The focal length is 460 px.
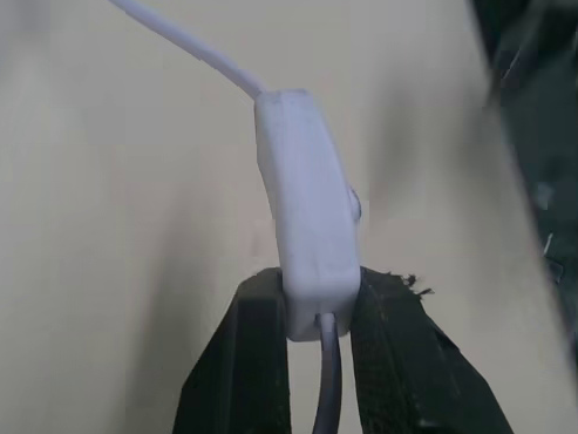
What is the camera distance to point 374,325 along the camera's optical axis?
75 millimetres

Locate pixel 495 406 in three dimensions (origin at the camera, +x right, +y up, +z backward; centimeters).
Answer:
(2.8, -2.5, -6.1)

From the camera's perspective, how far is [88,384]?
0.528ft

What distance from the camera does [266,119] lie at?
0.101m

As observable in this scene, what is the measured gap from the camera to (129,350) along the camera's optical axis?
0.174 metres

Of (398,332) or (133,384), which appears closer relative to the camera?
(398,332)

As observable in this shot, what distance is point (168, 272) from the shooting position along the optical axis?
0.658 ft

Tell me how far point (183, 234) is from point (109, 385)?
0.253ft

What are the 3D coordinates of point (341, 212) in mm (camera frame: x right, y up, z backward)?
(10, 1, -89)

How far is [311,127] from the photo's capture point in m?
0.100

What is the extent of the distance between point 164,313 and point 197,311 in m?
0.014

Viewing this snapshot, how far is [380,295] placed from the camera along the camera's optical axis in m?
0.078

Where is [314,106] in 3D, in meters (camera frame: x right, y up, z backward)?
(0.006, 0.024, -0.103)

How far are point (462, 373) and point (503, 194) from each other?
282mm

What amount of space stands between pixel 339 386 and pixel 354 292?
0.017 m

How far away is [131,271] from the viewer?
19.5 centimetres

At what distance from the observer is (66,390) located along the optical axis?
0.517ft

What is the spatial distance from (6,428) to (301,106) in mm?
140

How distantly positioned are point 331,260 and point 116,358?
12.2 cm

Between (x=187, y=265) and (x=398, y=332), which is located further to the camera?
(x=187, y=265)
